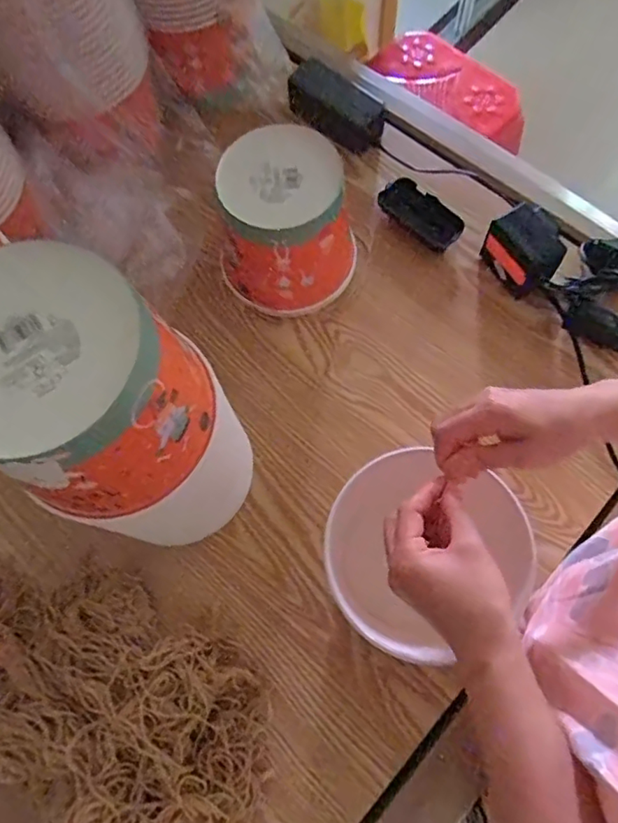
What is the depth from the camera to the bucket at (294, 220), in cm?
60.0
